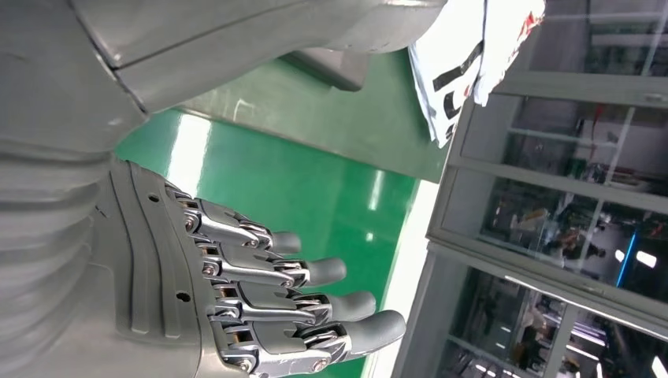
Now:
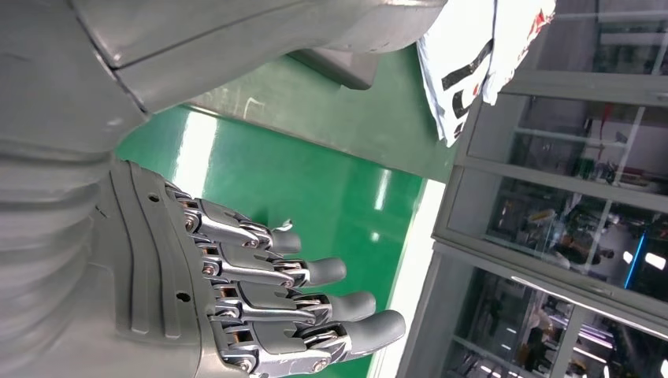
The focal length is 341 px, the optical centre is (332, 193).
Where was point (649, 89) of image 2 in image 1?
[639, 90]
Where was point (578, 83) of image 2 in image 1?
[570, 83]
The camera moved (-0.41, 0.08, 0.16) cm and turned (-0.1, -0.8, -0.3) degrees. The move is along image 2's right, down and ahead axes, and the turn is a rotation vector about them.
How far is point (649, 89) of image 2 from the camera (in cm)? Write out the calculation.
In image 1: (639, 90)
Lens distortion: small
Without the rotation = (639, 90) rotated by (0.1, 0.8, 0.3) degrees = (648, 90)
Parallax in x = 648 - 649 = -1 px, too small to triangulate
Depth ≈ 173.7 cm
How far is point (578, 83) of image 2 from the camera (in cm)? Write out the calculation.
In image 1: (570, 83)
Lens distortion: small
Without the rotation = (570, 83) rotated by (0.1, 0.8, 0.3) degrees = (578, 83)
Parallax in x = 578 - 578 = 0 px, too small to triangulate
Depth ≈ 192.1 cm
